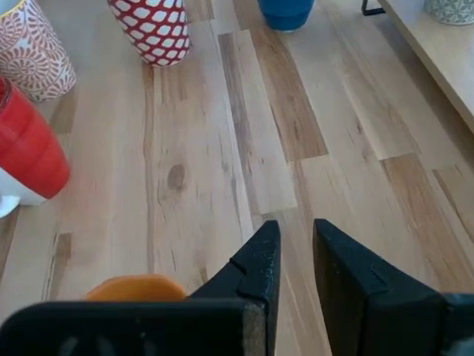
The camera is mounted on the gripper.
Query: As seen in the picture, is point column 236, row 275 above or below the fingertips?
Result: Below
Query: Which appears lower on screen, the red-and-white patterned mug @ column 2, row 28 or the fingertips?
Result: The fingertips
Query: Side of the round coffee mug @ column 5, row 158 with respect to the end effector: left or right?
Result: Left
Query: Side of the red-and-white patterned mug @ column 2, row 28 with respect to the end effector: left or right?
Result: Left
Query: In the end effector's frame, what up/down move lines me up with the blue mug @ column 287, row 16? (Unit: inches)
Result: Up: 4.2 inches
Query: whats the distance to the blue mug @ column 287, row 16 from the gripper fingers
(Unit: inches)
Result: Roughly 14.8 inches
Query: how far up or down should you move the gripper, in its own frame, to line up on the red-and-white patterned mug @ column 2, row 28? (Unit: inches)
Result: Up: 3.3 inches
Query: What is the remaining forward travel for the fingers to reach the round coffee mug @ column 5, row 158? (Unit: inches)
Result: Roughly 5.6 inches
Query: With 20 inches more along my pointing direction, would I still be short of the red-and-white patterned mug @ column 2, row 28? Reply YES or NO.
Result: NO
